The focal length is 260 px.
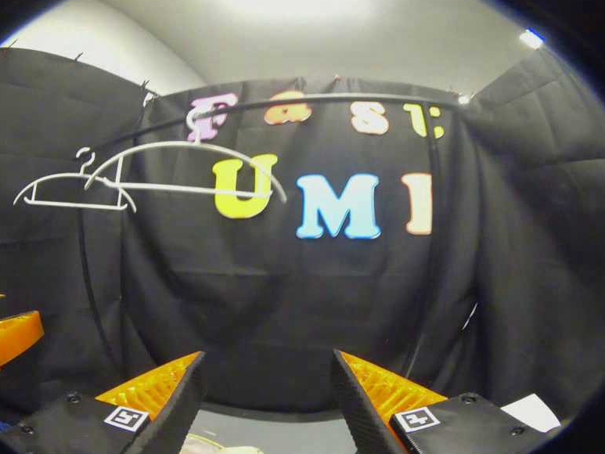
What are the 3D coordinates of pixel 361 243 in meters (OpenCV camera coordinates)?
(0.241, 0.071, 0.999)

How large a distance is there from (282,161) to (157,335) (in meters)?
1.096

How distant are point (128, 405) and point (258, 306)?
97.8 centimetres

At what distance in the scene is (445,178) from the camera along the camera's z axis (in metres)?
0.985

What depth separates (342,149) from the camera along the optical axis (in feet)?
3.456

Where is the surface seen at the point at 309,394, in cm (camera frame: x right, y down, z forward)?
(6.1, 88.2, 93.1)

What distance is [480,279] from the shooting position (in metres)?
0.813

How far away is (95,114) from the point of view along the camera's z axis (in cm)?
80.5

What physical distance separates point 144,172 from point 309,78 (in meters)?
1.021

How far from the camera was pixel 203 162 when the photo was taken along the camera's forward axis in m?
1.103

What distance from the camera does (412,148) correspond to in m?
1.023

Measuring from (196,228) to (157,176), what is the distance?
39.0 cm

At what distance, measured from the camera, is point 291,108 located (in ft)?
3.620

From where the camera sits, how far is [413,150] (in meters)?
1.020

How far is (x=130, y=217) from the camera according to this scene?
3.359 feet

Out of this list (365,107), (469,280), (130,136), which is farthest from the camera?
(365,107)

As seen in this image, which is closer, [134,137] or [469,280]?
[134,137]

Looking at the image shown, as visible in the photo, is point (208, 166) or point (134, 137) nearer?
point (134, 137)

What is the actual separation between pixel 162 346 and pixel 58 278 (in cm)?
62.0

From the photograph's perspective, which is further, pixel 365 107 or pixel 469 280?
pixel 365 107

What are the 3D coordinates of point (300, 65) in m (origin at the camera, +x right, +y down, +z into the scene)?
(0.059, -2.171, 2.376)

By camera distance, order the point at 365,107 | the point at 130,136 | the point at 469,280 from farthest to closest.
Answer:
1. the point at 365,107
2. the point at 469,280
3. the point at 130,136

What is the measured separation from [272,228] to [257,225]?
7.0 cm
